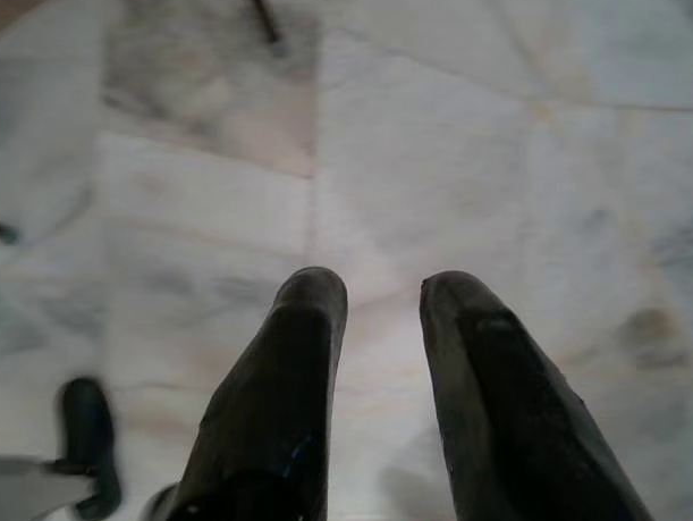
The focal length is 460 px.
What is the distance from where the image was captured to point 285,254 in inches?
26.57

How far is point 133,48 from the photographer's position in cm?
73.1

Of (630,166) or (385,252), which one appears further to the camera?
(630,166)

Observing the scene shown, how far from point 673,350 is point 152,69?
3.111ft

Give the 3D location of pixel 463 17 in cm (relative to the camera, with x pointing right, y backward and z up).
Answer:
(19.1, -74.6, 39.8)

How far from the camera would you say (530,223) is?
714mm

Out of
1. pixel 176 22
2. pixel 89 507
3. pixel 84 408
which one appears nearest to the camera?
pixel 89 507

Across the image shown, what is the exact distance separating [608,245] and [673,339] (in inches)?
7.32

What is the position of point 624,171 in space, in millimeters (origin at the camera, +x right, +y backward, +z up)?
(465, -762, 148)

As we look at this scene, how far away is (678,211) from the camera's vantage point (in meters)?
0.766

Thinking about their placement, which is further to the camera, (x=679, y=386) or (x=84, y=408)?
(x=679, y=386)

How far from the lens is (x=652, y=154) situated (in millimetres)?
773

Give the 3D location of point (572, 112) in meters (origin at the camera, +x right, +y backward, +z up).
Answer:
(0.377, -0.761, 0.246)

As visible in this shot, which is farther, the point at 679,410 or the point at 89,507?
the point at 679,410

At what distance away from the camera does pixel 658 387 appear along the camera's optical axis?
73.7 cm

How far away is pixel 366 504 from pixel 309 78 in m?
0.641

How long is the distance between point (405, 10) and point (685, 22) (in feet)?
1.649

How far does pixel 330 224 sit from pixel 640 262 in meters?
0.512

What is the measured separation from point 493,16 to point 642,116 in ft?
1.005

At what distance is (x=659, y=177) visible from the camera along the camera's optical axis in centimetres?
77.0

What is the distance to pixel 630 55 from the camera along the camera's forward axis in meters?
0.784

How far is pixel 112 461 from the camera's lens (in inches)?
24.86

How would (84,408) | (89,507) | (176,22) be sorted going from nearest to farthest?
(89,507) → (84,408) → (176,22)
